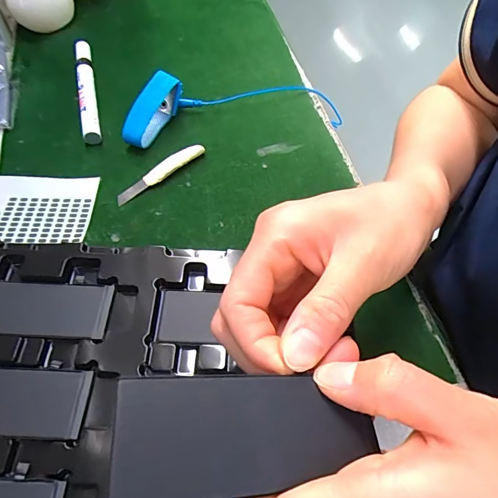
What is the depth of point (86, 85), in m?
0.369
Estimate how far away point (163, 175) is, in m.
0.324
